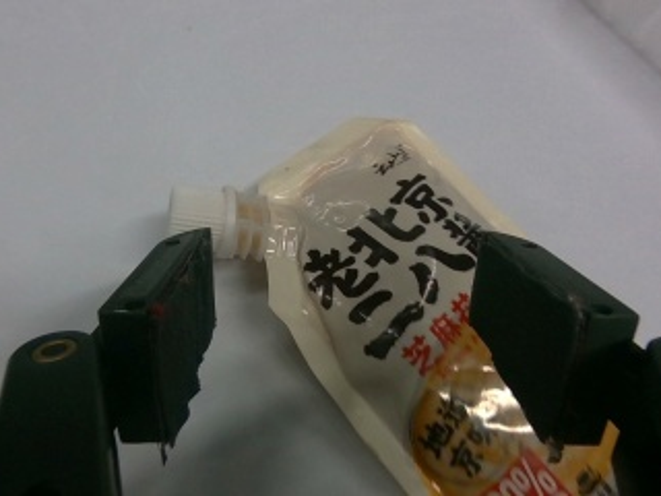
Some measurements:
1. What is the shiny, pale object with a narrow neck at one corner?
It is a spouted pouch of sesame sauce.
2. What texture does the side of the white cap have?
The side of the cap has fine ridges running along it.
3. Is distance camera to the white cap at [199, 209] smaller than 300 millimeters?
yes
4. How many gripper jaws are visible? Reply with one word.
Two
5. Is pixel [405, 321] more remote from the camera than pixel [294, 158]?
no
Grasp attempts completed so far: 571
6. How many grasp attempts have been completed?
571 grasp attempts
